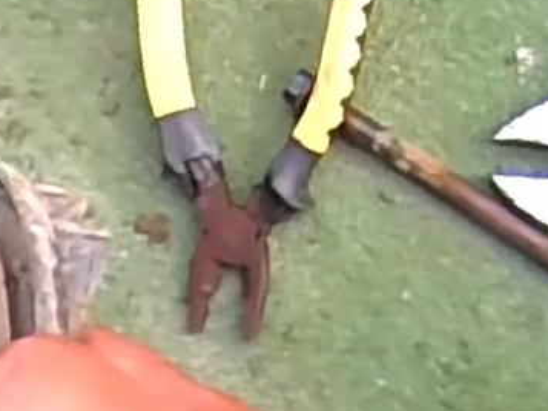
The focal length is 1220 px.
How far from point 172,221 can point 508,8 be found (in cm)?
16.8

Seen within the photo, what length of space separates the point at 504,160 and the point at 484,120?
0.062 feet

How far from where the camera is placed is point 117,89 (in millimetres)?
543

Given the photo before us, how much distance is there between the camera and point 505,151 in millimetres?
503

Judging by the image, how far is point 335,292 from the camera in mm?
522

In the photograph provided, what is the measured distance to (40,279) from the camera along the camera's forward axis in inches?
10.23

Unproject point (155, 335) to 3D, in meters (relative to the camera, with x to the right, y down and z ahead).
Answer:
(-0.051, 0.056, 0.536)

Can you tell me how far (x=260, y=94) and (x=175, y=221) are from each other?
0.215 feet

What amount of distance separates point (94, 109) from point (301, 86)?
0.319 feet

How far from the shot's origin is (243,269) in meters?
0.515

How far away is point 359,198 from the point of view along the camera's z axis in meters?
0.520

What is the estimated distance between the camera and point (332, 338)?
1.709 feet

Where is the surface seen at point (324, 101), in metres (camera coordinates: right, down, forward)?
(0.020, -0.041, 0.493)

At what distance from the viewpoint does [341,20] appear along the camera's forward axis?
48.8cm

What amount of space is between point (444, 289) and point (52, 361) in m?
0.309

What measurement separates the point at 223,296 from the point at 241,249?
0.025 metres

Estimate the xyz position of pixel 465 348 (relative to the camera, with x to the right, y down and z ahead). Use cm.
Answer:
(8.0, 6.0, 50.5)

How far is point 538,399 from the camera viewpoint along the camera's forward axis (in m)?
0.498
